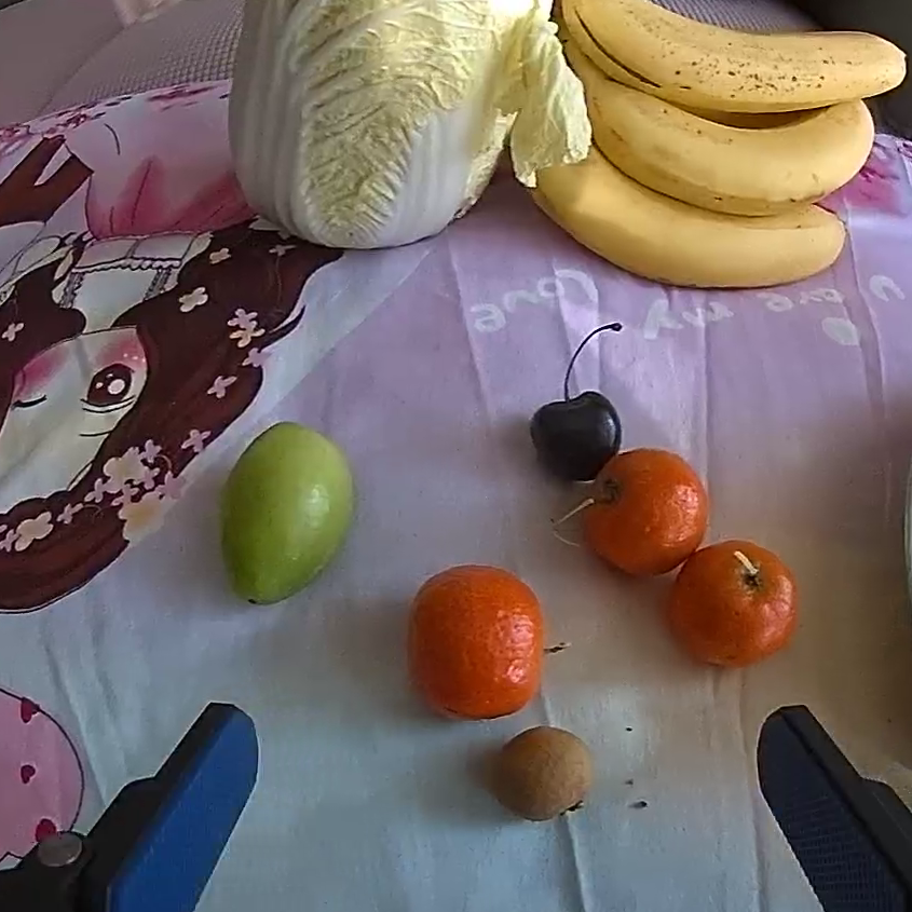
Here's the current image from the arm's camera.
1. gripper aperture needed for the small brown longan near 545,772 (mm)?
~26 mm.
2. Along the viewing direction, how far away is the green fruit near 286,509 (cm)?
~17.3 cm.
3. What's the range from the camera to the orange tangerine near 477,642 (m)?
~0.157 m.
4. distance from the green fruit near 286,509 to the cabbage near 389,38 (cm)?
~14.3 cm.
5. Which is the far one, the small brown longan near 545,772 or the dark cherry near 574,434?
The dark cherry.
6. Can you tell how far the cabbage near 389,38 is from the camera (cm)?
~15.4 cm.
